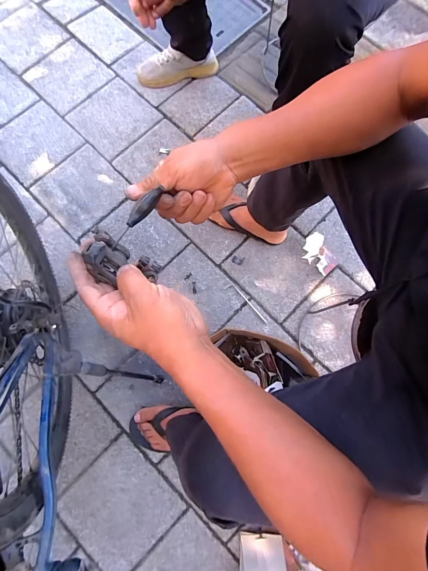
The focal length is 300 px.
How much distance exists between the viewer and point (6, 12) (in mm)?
1120

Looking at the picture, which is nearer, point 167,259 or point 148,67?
point 167,259

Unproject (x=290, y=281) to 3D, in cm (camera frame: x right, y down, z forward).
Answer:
(22.5, -1.1, 89.3)

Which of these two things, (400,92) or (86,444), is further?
(86,444)

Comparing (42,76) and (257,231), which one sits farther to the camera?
(42,76)

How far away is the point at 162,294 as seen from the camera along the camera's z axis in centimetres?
29.1

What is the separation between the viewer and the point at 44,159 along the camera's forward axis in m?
0.987

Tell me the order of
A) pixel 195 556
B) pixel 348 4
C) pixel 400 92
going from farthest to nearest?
pixel 195 556 → pixel 348 4 → pixel 400 92

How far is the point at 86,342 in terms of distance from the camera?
2.730 feet

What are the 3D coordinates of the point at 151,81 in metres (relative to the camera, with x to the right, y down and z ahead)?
(-0.213, -0.698, 1.037)

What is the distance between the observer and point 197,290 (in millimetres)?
892

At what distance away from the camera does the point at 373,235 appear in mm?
485

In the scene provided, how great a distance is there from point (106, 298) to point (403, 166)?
1.414 ft

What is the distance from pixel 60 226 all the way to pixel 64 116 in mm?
400

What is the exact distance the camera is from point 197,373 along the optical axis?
0.286 meters

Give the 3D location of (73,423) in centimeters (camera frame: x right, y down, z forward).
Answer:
(-37.3, 36.6, 80.4)

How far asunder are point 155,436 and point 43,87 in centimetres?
118.9

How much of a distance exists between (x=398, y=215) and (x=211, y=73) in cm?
94.5

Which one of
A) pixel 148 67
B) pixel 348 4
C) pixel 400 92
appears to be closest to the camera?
pixel 400 92

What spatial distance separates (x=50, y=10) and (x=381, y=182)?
1389mm

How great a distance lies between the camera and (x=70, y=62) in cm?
107.2

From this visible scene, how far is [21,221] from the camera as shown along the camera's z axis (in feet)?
2.274

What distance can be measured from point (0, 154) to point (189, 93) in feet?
2.170
